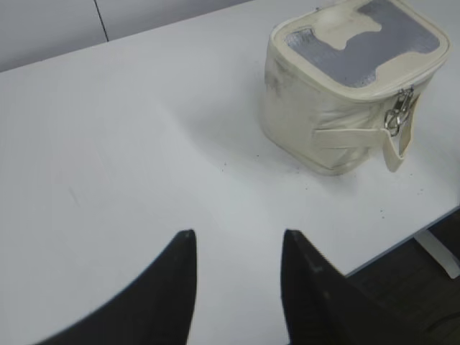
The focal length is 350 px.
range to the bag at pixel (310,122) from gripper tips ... 12 inches
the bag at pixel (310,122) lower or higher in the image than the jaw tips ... higher
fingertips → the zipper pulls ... 13 inches
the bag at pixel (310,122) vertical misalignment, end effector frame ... down 1 inch
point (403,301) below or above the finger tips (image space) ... below
